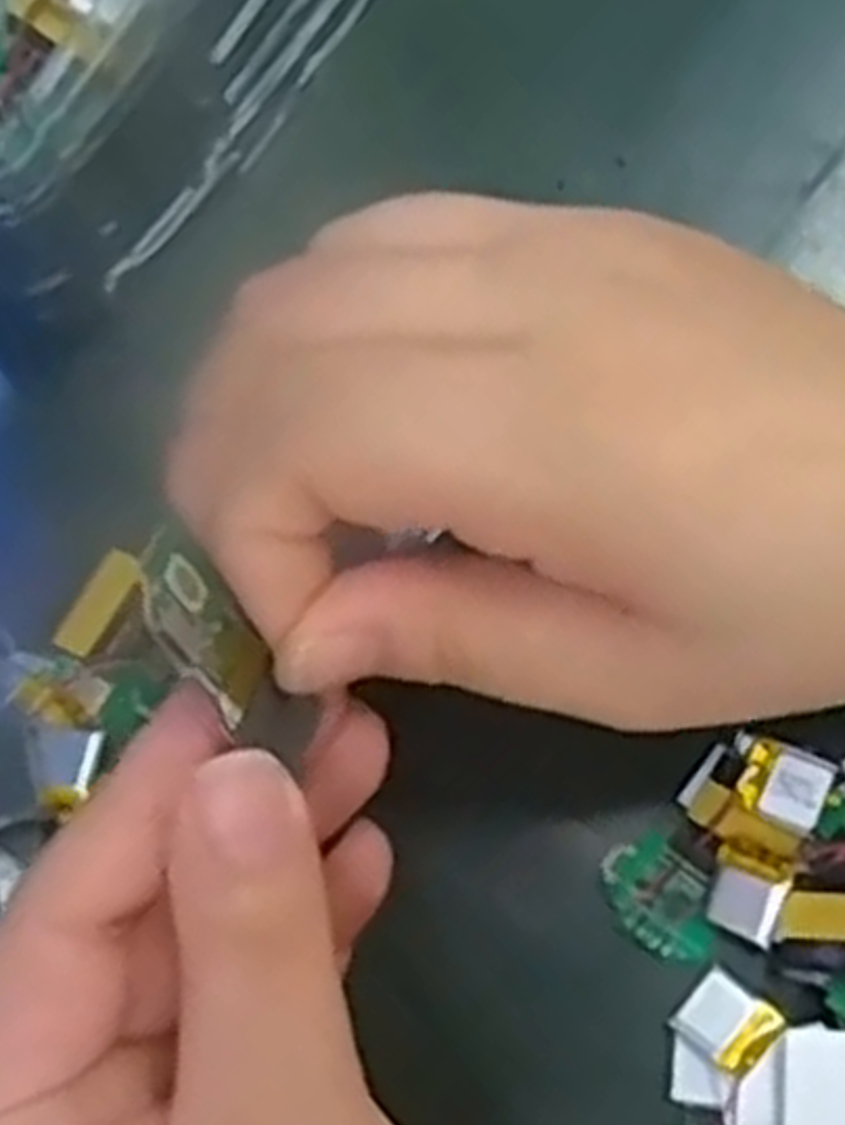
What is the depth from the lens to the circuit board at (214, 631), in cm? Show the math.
Opposite edges: (142, 553), (260, 700)
True size across the line of sight: about 2.6 cm
Size in pixels = sqrt((260 - 142)^2 + (700 - 553)^2) = 189 px
Focal length: about 1610 px
Depth = focal length * true size / size in pixels = 1610 * 2.6 / 189 = 22.1 cm
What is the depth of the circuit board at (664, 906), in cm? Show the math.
Opposite edges: (657, 832), (657, 956)
True size across the line of sight: about 2.3 cm
Size in pixels = 956 - 832 = 124 px
Depth = focal length * true size / size in pixels = 1610 * 2.3 / 124 = 29.9 cm
